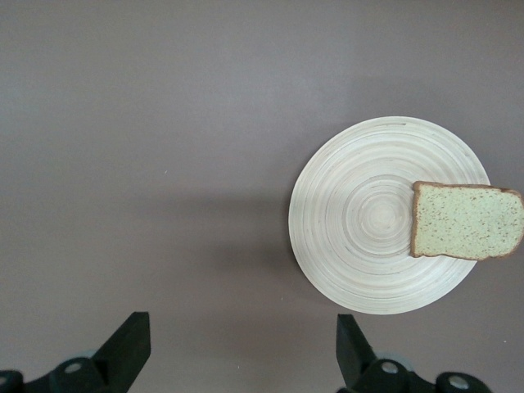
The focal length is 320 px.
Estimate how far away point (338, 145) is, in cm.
45.1
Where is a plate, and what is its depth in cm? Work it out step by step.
Pixel: (361, 220)
Edge pixels: (367, 313), (404, 116)
Size in the image = √((404 - 367)² + (313 - 116)²) = 200 px
Real size ≈ 30.1 cm
Depth = focal length · real size / size in the image = 320 · 30.1 / 200 = 48.2 cm
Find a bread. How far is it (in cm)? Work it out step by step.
Pixel: (467, 220)
Edge pixels: (465, 259), (469, 185)
Size in the image = √((469 - 465)² + (259 - 185)²) = 74 px
Real size ≈ 11.0 cm
Depth = focal length · real size / size in the image = 320 · 11.0 / 74 = 47.6 cm
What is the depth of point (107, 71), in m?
0.47
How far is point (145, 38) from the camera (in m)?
0.46
